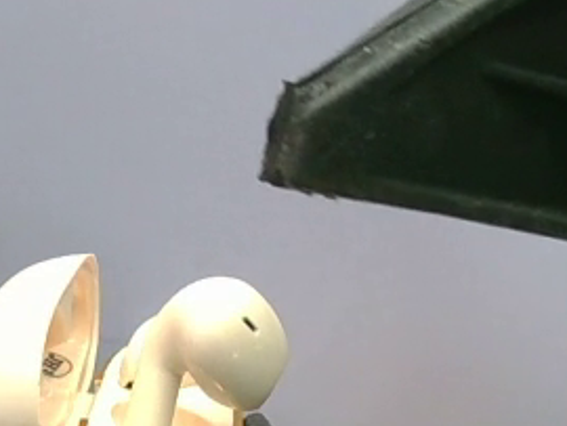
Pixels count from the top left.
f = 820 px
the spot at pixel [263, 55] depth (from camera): 701 millimetres
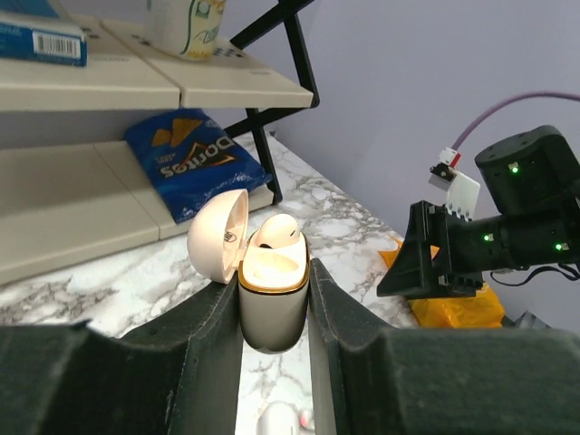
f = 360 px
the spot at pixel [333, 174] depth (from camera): 918 millimetres
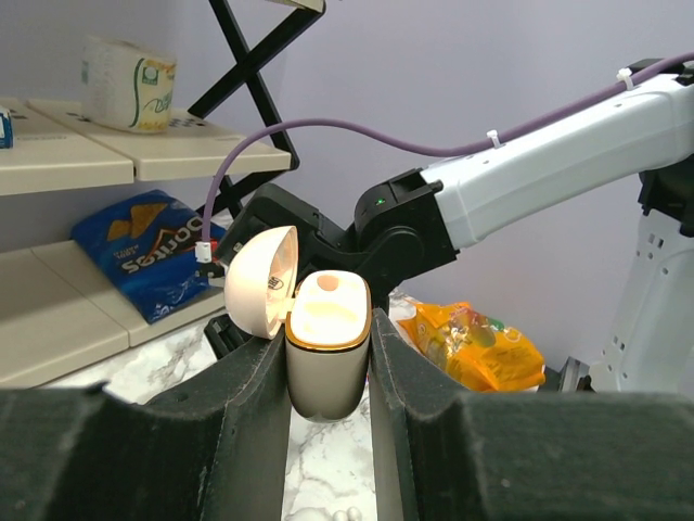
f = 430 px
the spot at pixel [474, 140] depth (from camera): 736 millimetres
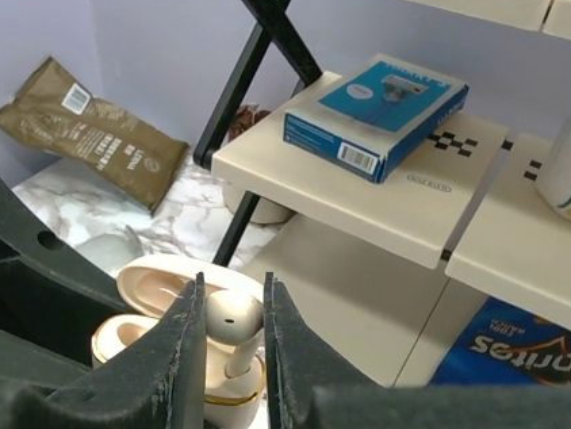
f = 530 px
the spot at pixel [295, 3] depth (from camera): 698 millimetres
